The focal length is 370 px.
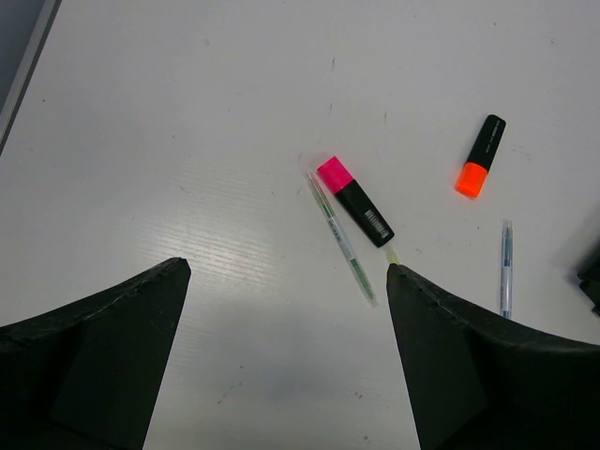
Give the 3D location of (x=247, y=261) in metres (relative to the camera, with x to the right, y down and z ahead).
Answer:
(-0.052, 0.032, 0.364)

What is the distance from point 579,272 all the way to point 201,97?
459 millimetres

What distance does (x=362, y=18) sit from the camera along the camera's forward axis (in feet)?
1.41

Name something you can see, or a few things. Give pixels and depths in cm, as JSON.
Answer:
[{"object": "blue pen", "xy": [506, 269], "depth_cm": 40.4}, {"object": "orange-capped highlighter", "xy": [480, 156], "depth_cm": 40.7}, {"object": "green pen", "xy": [340, 236], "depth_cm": 37.8}, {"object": "pink-capped highlighter", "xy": [354, 200], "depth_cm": 37.5}]

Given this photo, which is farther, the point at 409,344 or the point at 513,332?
the point at 409,344

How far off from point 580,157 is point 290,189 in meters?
0.36

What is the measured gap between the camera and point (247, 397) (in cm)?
34.3

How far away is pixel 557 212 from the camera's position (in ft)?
1.40

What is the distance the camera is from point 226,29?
1.322ft

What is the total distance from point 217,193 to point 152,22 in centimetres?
20.3

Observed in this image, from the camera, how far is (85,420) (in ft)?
0.27

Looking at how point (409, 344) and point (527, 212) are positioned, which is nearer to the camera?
point (409, 344)

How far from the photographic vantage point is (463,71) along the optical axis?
1.440 ft

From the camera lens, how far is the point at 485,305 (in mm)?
394

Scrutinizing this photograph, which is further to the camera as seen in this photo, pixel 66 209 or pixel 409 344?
pixel 66 209

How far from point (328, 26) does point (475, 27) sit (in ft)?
0.62

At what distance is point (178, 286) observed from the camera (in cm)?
14.1

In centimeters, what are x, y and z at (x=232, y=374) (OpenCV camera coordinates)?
(-6.4, 13.7, 34.4)
